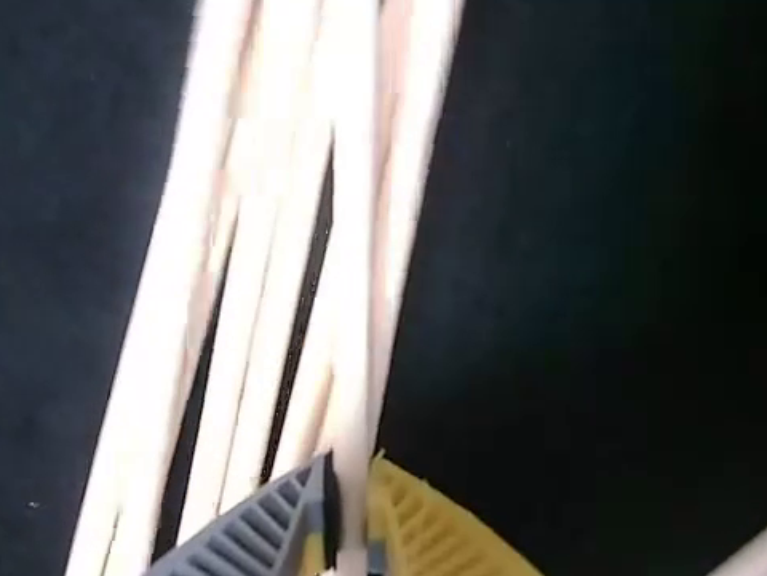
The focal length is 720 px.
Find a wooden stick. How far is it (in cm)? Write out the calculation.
Pixel: (152, 378)
Edges: (130, 323), (200, 340)
Apparent span = √((200 − 130)² + (340 − 323)²) = 72 px
True span ≈ 1.1 cm
Depth = focal length × true span / apparent span = 720 × 1.1 / 72 = 11.0 cm
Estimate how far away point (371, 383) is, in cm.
11.5
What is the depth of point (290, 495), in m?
0.114
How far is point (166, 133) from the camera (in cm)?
10.3
